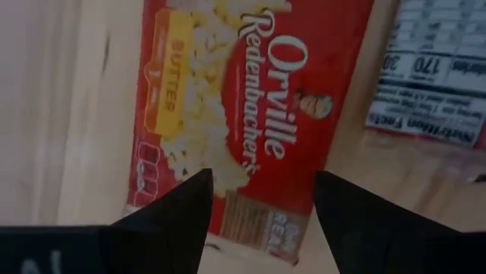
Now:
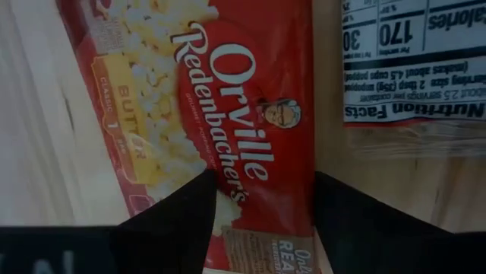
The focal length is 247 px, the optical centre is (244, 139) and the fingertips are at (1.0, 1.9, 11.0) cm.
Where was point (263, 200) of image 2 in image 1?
[272, 175]
